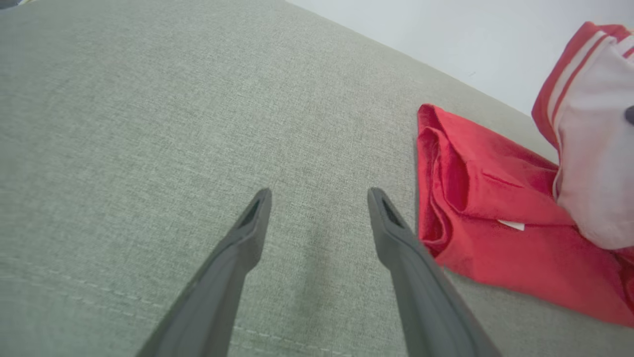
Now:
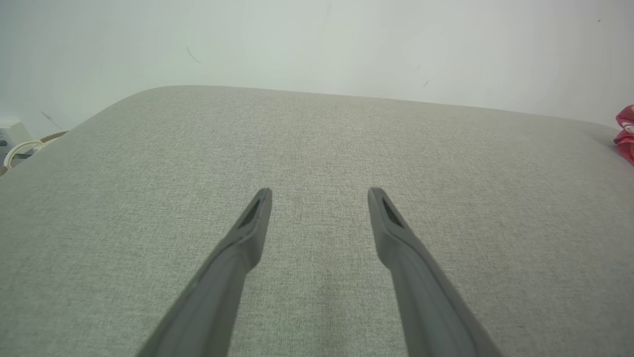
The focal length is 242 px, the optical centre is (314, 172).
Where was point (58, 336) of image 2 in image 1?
[94, 165]
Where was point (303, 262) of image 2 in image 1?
[359, 176]
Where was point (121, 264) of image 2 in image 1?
[174, 117]
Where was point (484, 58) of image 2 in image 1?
[540, 67]
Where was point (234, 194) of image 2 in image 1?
[296, 93]
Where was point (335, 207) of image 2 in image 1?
[393, 140]
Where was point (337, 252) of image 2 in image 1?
[392, 179]
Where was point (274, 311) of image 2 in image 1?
[327, 209]
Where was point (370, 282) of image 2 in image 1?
[419, 215]
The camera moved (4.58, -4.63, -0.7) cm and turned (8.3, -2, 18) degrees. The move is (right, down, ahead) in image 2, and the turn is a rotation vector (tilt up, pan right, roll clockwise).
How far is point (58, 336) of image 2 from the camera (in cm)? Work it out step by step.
In image 1: (94, 165)
Lens distortion: too large to triangulate
Estimated depth ~ 12.5 cm
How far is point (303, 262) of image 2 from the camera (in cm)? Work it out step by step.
In image 1: (359, 176)
Lens distortion: small
With the camera's turn undone = (359, 176) rotated by (-8.3, 2, -18) degrees = (373, 195)
Parallax in x = 373 - 303 = 70 px
Pixels from centre = 373 - 314 = 59 px
Depth = (focal length * move right - pixels from centre * move ahead) / parallax = (242 * 4.58 - 59 * (-0.7)) / 70 = (1108.36 - (-41.3)) / 70 = 1149.66 / 70 = 16.4 cm
